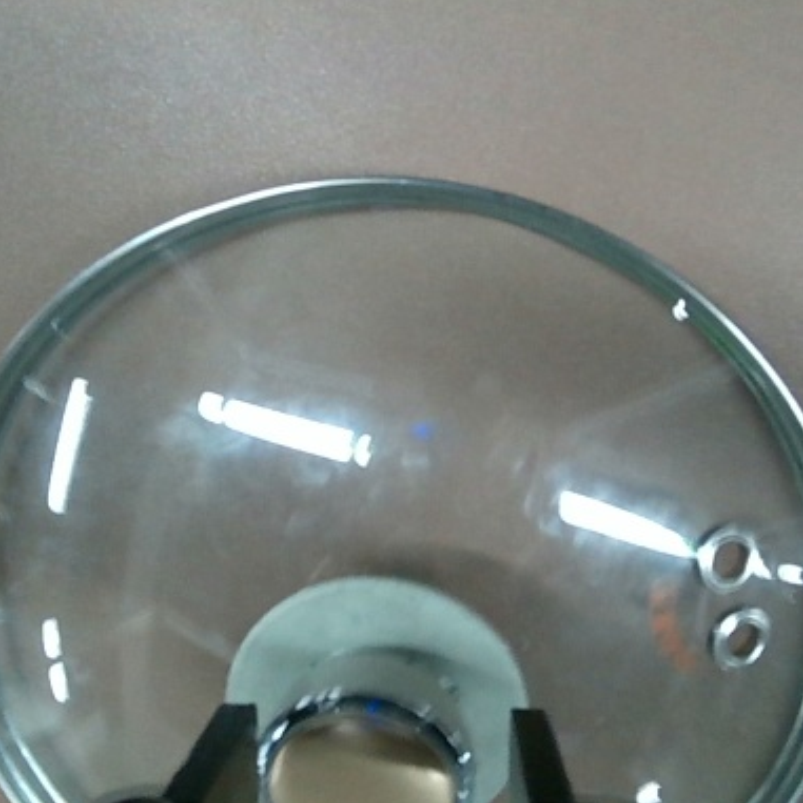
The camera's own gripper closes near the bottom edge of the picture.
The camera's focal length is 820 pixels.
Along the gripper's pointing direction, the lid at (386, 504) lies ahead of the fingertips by five centimetres.
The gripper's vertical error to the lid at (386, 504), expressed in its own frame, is five centimetres up.
